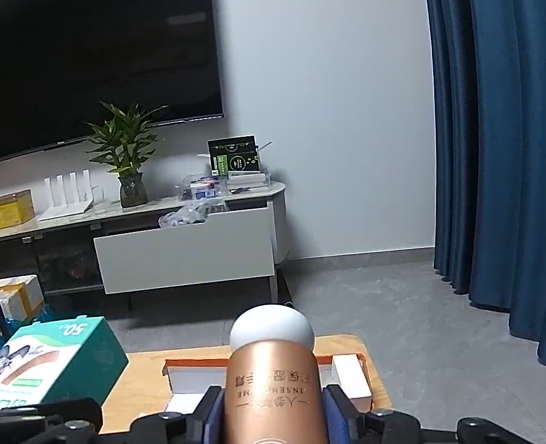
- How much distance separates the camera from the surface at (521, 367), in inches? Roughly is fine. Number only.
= 41
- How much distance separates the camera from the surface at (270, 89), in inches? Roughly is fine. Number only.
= 69
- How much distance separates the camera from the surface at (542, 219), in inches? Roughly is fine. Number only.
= 44
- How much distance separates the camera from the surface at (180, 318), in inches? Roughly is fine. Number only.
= 62
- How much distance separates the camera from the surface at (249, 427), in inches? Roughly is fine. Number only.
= 4
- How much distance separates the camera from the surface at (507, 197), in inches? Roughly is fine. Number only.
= 52
